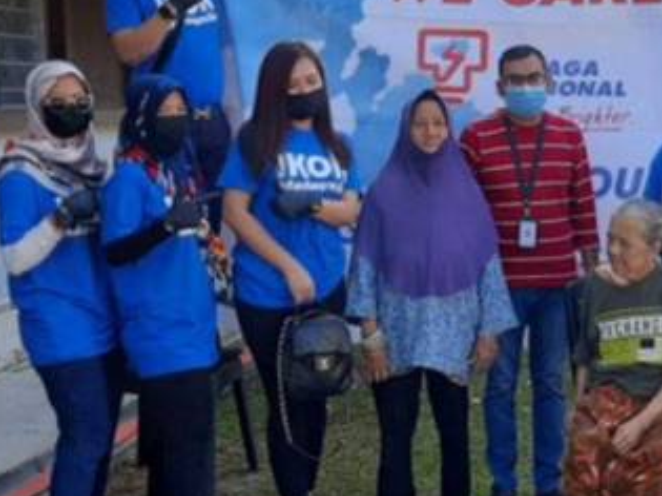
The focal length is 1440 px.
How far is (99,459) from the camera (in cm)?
450

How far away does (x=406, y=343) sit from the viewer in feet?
15.7

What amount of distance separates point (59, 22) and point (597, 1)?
3757mm

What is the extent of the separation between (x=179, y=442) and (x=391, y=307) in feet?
2.88

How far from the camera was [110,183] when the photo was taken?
4280mm

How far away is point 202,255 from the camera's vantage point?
14.6 ft

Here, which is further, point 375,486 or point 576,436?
point 375,486

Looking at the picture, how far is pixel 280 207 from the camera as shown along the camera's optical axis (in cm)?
458

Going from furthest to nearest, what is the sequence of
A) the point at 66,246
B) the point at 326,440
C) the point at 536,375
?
the point at 326,440, the point at 536,375, the point at 66,246

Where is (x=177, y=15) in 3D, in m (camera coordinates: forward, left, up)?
(5.16, 0.54, 0.82)

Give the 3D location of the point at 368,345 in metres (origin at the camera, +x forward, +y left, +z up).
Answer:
(4.79, -0.13, -0.33)

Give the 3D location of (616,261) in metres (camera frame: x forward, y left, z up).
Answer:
(4.45, -0.89, -0.04)

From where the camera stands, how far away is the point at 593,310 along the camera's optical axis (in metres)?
4.57

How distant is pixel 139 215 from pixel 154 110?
1.04 feet

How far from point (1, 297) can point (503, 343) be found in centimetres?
393

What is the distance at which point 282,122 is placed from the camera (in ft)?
15.2

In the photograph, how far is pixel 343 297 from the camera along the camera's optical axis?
483 centimetres

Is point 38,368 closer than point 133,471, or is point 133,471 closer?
point 38,368

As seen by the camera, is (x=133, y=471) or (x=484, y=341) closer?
(x=484, y=341)

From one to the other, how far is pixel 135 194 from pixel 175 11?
1.13 m

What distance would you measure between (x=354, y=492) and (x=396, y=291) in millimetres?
1262

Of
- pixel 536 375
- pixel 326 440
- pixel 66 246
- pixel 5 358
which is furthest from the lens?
pixel 5 358

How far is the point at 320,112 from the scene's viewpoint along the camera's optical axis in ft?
15.4
